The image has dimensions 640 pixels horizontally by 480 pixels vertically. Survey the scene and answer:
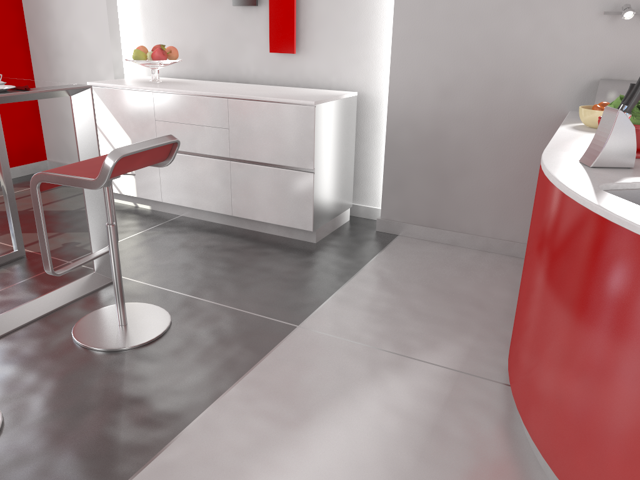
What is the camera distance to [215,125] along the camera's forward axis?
351 cm

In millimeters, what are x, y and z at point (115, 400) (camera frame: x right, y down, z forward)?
(-736, 580, 1998)

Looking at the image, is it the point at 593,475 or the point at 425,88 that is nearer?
the point at 593,475

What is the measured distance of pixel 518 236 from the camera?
10.9ft

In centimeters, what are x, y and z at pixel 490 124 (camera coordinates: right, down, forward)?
(99, -67, 320)

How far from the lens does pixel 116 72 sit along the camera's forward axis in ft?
14.4

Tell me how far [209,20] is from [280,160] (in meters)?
1.45

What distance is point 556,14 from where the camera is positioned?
288 centimetres

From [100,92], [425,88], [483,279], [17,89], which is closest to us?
[17,89]

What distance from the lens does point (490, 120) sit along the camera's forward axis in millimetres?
3191

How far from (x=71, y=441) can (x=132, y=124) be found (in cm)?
253

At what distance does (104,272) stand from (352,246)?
1.45m

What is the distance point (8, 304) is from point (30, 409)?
2.98 ft

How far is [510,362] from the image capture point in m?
2.02

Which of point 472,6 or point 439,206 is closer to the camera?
point 472,6

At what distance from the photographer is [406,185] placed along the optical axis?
11.6ft

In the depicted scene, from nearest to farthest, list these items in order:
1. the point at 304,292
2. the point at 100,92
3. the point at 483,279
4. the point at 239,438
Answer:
1. the point at 239,438
2. the point at 304,292
3. the point at 483,279
4. the point at 100,92

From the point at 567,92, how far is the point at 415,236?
48.1 inches

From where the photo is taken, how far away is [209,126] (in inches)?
139

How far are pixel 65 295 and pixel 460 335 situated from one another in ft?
6.19

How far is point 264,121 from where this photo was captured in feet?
10.9

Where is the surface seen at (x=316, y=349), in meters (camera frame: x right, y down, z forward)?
(-0.01, 0.46, 2.35)

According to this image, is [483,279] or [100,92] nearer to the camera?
[483,279]
